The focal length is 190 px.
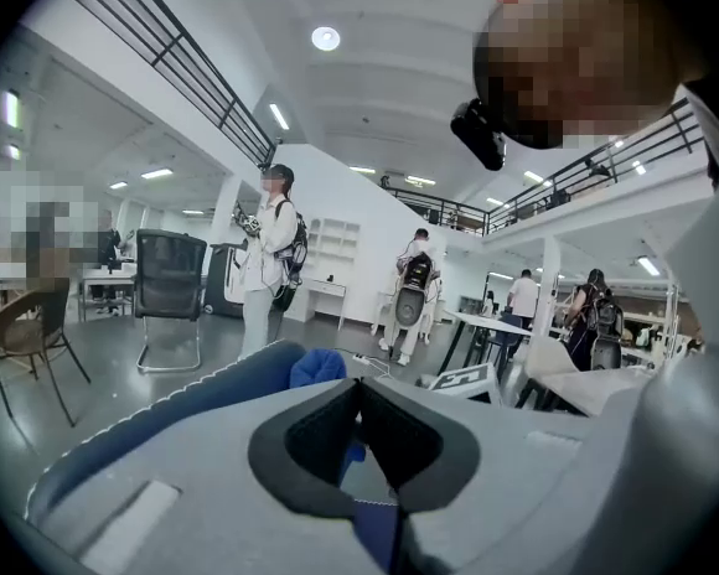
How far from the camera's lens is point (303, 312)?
3.102 metres

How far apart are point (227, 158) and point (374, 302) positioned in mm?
3769

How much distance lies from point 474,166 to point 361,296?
6.530m

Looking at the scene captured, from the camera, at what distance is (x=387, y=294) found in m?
3.232

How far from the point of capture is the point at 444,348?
120.74 inches

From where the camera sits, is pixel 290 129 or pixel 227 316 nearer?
pixel 227 316

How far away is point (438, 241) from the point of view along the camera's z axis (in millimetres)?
3600

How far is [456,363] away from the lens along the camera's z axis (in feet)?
7.774

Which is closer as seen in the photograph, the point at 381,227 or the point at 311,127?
the point at 381,227

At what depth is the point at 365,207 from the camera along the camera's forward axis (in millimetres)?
3502

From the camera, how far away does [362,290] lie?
356.2cm

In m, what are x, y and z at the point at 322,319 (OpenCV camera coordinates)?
(-0.715, 0.619, 3.581)

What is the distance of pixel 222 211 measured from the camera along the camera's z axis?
2.749 metres

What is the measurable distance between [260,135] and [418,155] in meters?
5.447

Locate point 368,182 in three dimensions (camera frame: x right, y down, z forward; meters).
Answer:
(0.185, -2.141, 3.510)

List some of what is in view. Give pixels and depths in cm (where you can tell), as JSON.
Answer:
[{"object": "cloth", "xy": [317, 368]}, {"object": "person", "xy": [269, 264], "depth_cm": 125.0}]

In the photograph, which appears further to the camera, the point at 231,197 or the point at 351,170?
the point at 351,170

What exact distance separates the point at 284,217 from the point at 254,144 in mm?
3519
